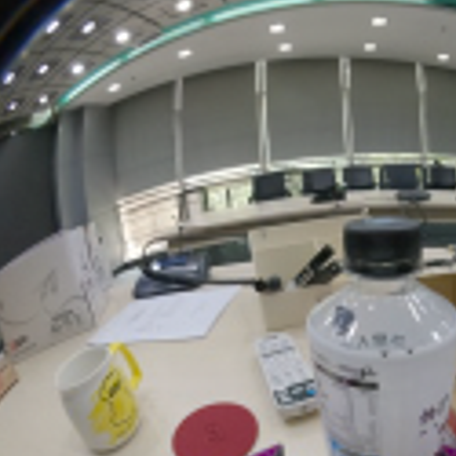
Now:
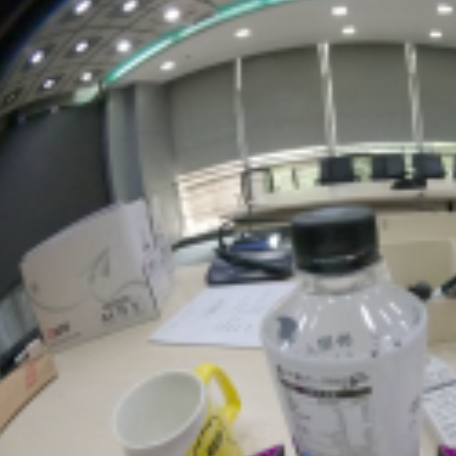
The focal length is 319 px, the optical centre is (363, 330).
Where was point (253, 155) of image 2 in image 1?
[190, 176]
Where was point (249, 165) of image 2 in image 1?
[186, 187]
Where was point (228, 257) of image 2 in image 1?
[149, 272]
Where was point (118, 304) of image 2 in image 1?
[64, 317]
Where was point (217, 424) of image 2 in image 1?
[116, 376]
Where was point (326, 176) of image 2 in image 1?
[258, 194]
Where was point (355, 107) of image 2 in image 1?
[288, 124]
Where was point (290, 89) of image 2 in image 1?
[226, 108]
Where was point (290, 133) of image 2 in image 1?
[225, 152]
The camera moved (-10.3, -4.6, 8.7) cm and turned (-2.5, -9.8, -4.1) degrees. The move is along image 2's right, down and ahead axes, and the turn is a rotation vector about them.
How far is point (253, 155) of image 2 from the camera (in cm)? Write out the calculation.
Match in image 1: (190, 176)
Lens distortion: too large to triangulate
Depth by eye ≈ 423.3 cm
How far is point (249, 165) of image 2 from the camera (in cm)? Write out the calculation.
Match in image 1: (186, 187)
Lens distortion: too large to triangulate
Depth by eye ≈ 431.5 cm
